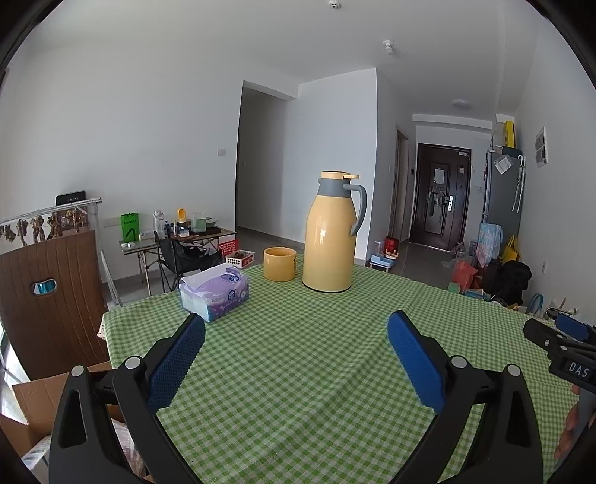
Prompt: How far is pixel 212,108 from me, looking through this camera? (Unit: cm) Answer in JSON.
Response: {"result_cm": 225.7}

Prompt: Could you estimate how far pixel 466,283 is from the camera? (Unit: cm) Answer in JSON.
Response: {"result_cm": 199.3}

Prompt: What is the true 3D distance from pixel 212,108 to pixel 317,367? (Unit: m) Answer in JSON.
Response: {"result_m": 2.886}

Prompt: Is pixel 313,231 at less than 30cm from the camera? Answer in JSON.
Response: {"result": false}

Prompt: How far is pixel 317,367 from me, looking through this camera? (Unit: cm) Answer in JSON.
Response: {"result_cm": 33.6}

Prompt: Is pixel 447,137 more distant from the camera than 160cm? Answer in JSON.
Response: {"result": true}

